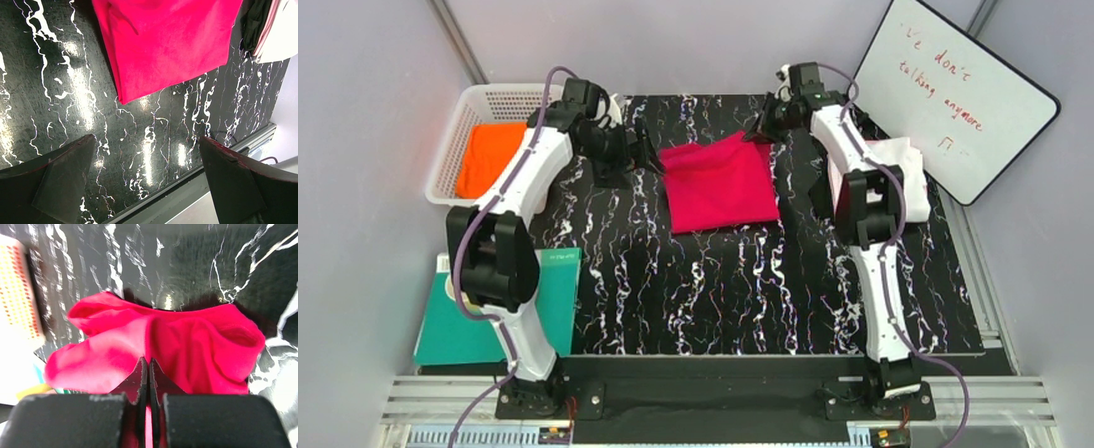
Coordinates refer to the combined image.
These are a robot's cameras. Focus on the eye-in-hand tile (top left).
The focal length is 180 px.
the pink shirt near (168,42) left/right of gripper ... right
gripper advance needed to reach the pink shirt near (168,42) ... 0.173 m
